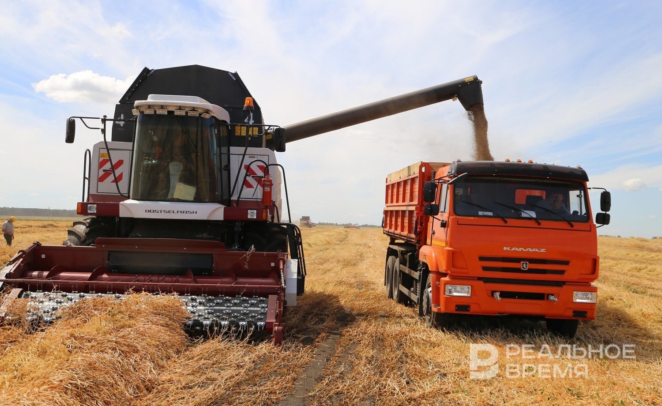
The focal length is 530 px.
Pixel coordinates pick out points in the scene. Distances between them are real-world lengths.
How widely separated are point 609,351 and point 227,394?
5.08 meters

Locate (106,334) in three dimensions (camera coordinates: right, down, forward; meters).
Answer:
(-2.11, 1.24, 4.97)

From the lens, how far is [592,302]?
727 cm

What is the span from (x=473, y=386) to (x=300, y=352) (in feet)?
6.50

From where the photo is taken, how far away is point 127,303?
5.86 metres

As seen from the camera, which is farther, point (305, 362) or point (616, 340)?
point (616, 340)

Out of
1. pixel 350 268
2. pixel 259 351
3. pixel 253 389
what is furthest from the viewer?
pixel 350 268

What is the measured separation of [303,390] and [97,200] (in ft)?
17.4

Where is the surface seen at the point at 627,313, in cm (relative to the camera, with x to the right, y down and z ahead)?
(531, 197, 945)

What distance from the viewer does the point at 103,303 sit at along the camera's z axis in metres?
5.83

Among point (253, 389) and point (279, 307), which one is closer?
point (253, 389)

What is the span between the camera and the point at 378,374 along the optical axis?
543cm

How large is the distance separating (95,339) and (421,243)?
5.70 meters

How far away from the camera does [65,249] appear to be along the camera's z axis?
736 centimetres

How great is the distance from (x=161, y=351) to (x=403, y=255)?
6.50m

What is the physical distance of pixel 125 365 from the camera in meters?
4.44

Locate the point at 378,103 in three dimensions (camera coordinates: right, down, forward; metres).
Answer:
(1.13, -2.39, 12.73)

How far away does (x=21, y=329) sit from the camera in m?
5.43

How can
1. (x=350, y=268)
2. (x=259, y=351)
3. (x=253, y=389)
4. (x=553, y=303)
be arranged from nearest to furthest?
1. (x=253, y=389)
2. (x=259, y=351)
3. (x=553, y=303)
4. (x=350, y=268)

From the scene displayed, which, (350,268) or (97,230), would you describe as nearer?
(97,230)

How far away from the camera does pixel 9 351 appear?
463 cm

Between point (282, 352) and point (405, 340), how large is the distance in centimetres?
188

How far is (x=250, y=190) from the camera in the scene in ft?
28.3
